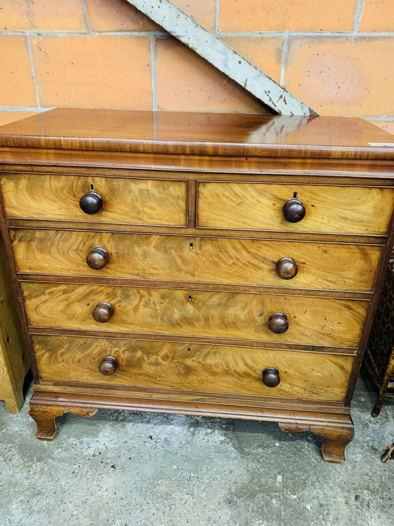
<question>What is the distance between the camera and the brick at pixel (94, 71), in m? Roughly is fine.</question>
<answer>1.66</answer>
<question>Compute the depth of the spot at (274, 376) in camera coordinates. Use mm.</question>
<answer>1388</answer>
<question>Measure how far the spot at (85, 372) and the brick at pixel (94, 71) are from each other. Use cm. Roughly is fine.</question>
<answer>99</answer>
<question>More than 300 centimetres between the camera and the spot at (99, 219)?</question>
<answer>no</answer>
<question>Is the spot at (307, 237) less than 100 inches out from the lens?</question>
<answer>yes</answer>
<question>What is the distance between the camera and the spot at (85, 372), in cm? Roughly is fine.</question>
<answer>148</answer>
